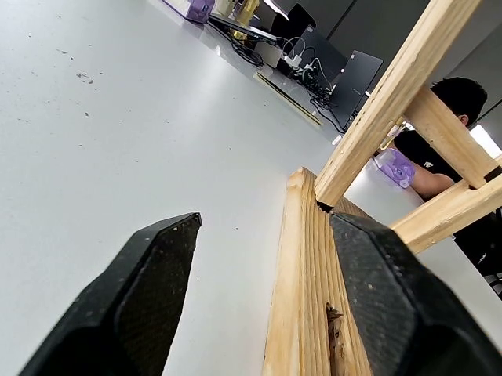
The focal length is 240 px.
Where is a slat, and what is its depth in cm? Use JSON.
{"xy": [443, 19], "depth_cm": 14.4}
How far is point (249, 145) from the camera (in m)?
0.267
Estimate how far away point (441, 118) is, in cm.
18.3
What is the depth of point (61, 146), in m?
0.126
